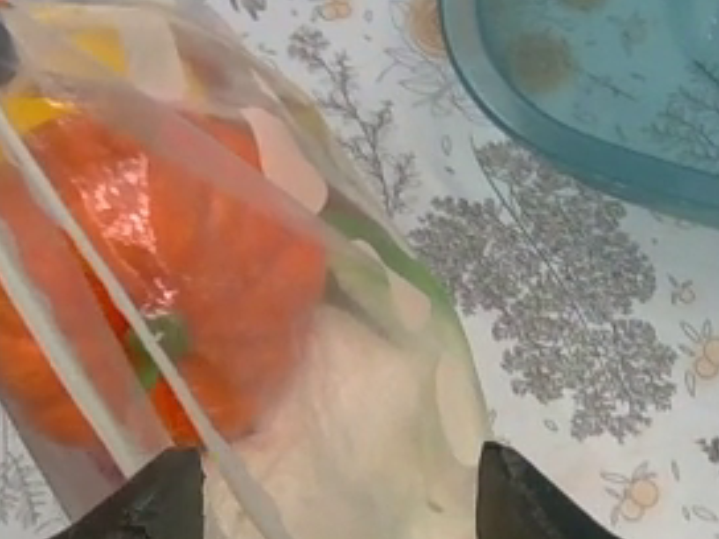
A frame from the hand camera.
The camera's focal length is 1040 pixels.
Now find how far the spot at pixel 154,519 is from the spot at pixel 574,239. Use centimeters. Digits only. 31.7
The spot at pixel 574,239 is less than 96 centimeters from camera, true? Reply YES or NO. YES
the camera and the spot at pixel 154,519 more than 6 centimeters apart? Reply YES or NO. YES
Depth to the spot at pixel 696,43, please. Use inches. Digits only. 17.0
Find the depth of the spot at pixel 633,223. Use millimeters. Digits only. 407
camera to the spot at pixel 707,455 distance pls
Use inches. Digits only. 14.6
